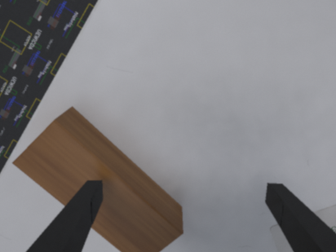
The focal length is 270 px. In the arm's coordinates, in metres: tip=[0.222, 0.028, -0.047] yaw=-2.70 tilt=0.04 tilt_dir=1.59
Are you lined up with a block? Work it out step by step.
Block: at (125, 185)
Where the gripper would land: (182, 160)
Offset right in the picture ≈ -0.032 m
Offset up in the picture ≈ -0.002 m
Picture right, in the arm's axes = (cos(yaw), sin(yaw)) = (cos(-2.70), sin(-2.70)) = (-0.904, -0.427)
Picture up, in the arm's axes = (-sin(yaw), cos(yaw)) = (0.427, -0.904)
Move = offset right × picture right + offset up × picture up = -0.032 × (-0.904, -0.427) + (-0.002) × (0.427, -0.904) = (0.028, 0.015) m
Target = tip + move = (0.222, 0.028) + (0.028, 0.015) = (0.250, 0.043) m
Length of the move = √(0.028² + 0.015²) = 0.032 m
Lined up (within 0.02 m)? 0.032 ≥ 0.02, so no
